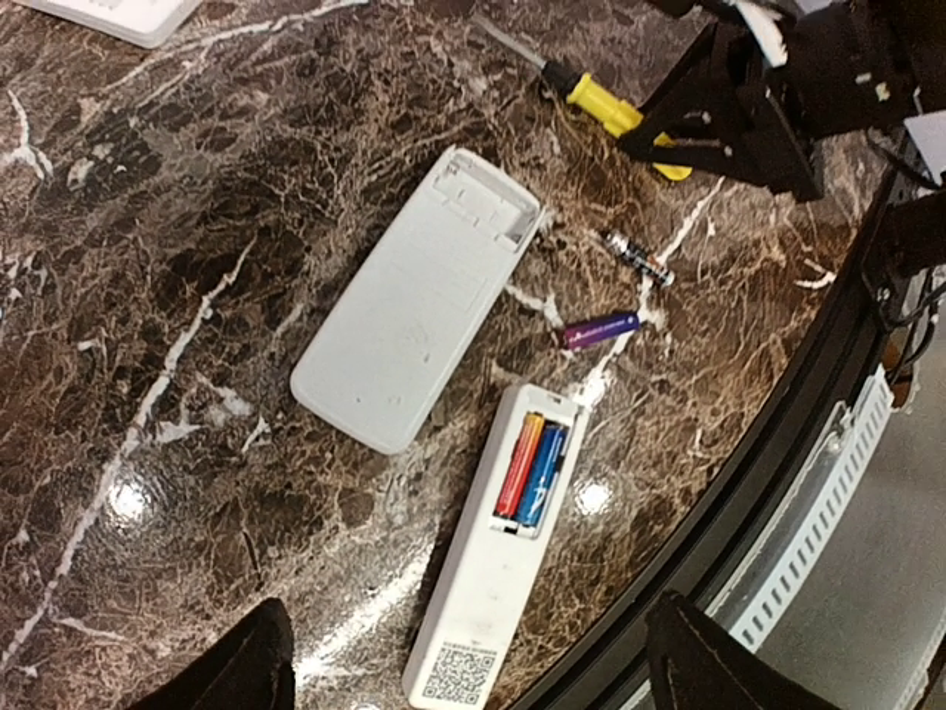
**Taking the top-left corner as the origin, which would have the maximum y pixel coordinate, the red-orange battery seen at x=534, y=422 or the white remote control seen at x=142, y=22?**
the red-orange battery

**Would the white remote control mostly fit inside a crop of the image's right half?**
no

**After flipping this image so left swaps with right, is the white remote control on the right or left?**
right

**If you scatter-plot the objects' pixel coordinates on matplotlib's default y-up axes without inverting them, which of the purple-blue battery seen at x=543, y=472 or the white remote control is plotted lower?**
the white remote control

